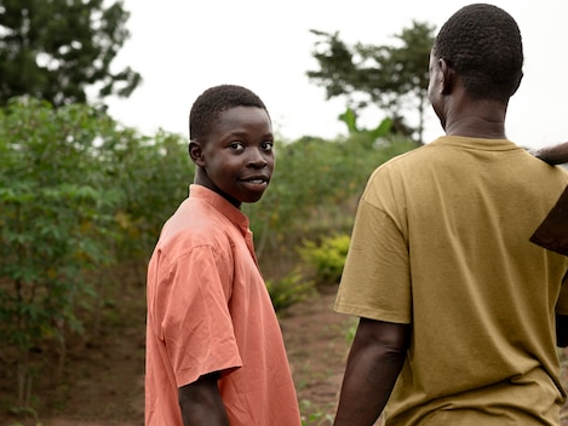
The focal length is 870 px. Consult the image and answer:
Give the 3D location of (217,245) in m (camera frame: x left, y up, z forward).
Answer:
(0.15, -0.07, 1.95)

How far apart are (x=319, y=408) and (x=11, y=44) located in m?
19.2

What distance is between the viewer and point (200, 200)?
2116 millimetres

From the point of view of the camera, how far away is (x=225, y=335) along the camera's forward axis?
6.17 feet

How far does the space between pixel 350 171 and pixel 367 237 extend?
12.6m

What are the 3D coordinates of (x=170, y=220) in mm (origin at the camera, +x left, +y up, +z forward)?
(270, -19, 2072)

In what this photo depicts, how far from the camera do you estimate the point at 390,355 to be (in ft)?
6.17

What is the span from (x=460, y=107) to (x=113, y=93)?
2300 centimetres

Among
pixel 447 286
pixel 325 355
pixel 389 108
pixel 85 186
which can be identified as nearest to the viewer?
pixel 447 286

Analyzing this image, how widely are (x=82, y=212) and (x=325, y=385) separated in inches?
87.6

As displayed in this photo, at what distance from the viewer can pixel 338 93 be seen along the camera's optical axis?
97.0 ft

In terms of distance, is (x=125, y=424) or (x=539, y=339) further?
(x=125, y=424)

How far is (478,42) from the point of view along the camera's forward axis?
6.17 feet

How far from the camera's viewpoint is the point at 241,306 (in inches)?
78.3

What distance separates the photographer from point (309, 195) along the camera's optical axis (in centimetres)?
1280

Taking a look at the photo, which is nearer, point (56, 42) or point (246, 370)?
point (246, 370)

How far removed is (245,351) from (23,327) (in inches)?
195

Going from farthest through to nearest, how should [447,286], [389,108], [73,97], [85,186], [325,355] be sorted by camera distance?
[389,108] > [73,97] > [325,355] > [85,186] > [447,286]

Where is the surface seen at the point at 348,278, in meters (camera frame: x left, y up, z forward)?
(-0.14, -0.14, 1.90)

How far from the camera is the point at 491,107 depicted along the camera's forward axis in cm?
192

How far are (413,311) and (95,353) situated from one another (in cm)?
678

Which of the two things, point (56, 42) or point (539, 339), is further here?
point (56, 42)

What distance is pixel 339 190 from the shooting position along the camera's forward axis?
1471cm
